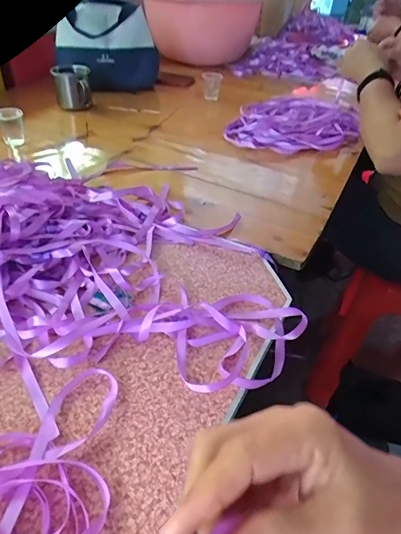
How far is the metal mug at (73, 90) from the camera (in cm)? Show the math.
Endpoints: (71, 65), (71, 110)
Physical size ≈ 10.5 cm
Apparent size = 110 - 65 = 45 px
Focal length ≈ 410 px
Distance = focal length * physical size / apparent size = 410 * 10.5 / 45 = 95.7 cm
